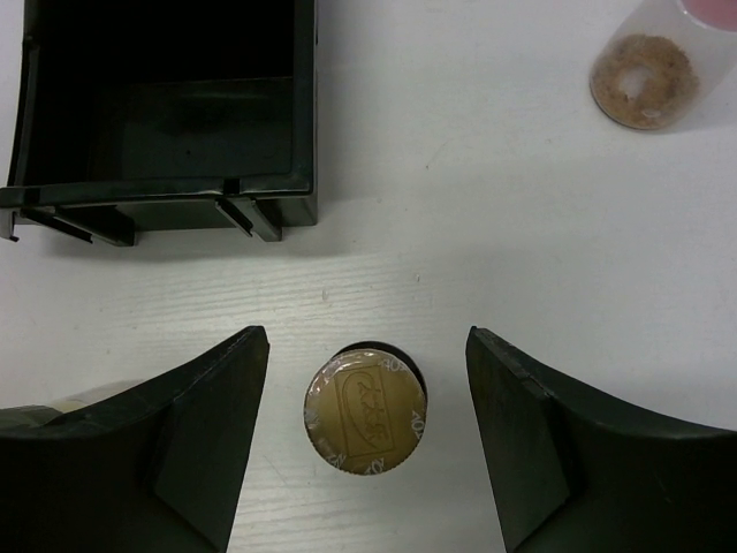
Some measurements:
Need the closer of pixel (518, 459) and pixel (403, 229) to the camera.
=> Pixel (518, 459)
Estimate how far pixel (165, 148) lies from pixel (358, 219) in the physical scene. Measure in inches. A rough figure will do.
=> 5 inches
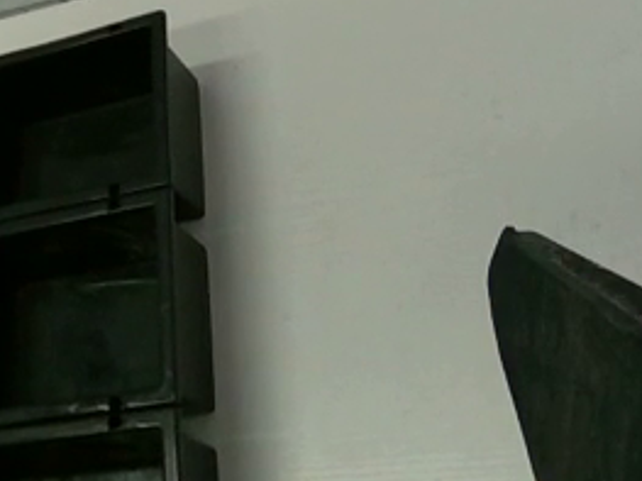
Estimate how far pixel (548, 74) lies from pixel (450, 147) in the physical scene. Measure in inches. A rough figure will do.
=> 3 inches
